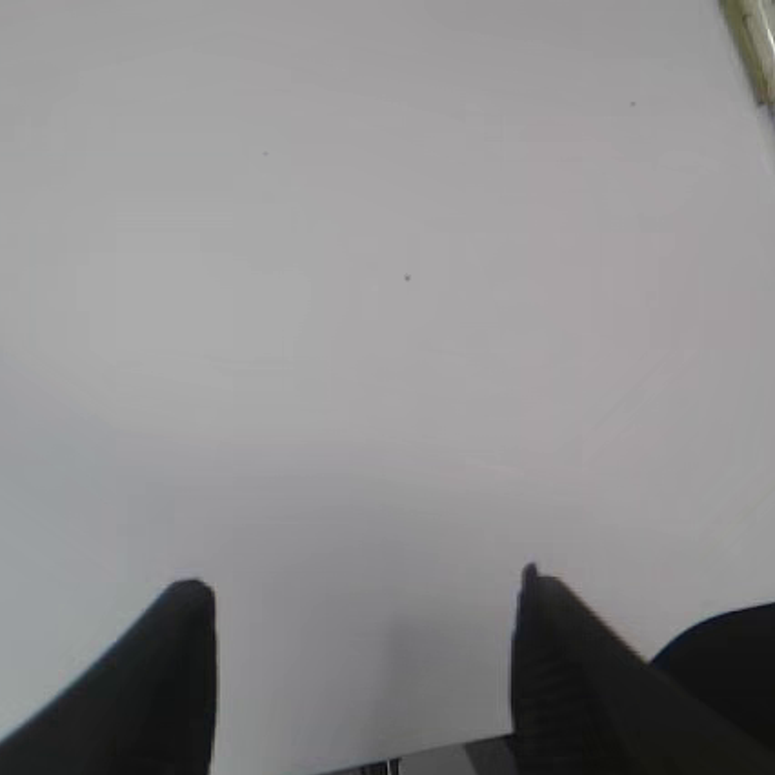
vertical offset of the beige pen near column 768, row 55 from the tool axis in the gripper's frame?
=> up: 7.4 cm
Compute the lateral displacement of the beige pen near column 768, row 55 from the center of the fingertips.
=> right: 13.6 cm
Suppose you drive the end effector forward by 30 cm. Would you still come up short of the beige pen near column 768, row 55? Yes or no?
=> no
